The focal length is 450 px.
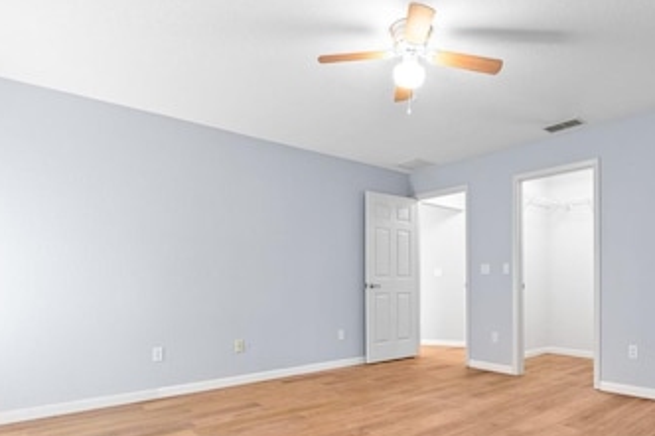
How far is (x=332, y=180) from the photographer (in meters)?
5.61

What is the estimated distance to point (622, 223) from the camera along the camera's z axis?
3.88m

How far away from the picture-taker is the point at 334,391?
4105mm

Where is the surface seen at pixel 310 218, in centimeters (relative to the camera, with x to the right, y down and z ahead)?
(-14, 6, 536)

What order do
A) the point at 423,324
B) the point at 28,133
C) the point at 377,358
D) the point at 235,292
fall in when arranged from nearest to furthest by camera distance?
1. the point at 28,133
2. the point at 235,292
3. the point at 377,358
4. the point at 423,324

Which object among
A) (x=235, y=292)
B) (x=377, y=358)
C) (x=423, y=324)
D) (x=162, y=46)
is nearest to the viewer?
(x=162, y=46)

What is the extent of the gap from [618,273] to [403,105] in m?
2.51

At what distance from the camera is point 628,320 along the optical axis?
3.71 m

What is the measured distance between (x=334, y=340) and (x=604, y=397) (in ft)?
9.77

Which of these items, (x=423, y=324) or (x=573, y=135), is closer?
(x=573, y=135)

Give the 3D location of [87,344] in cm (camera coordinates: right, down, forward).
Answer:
(-194, 109, 388)

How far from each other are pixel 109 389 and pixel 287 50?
10.1 ft

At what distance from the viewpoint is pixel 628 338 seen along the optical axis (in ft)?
12.1

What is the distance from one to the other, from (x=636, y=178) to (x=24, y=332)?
17.2 feet

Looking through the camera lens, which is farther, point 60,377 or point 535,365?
point 535,365

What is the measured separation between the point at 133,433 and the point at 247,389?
135cm

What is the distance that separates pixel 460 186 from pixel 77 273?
163 inches

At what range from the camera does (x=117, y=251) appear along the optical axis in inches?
162

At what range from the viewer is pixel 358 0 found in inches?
103

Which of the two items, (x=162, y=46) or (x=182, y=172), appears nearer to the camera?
(x=162, y=46)

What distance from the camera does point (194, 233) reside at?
4531mm

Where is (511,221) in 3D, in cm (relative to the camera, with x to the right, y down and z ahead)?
(211, 8, 488)

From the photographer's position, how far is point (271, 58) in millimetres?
3323
